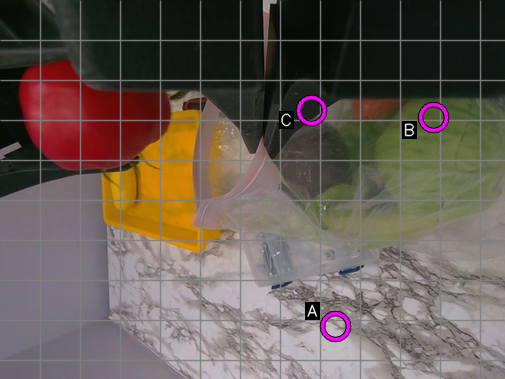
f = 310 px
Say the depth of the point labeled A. Approximately 44.9 cm.
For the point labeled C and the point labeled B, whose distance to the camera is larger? The point labeled B.
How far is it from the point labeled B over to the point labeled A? Approximately 34.4 cm.
